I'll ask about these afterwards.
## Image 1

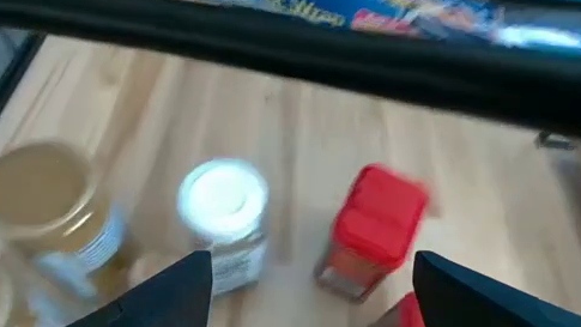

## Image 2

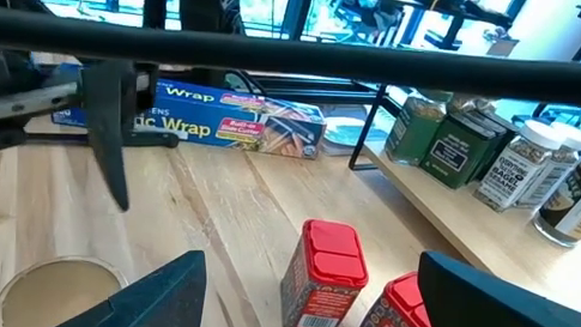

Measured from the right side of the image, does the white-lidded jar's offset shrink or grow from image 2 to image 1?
grow

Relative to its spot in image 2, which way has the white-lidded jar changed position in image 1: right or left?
left

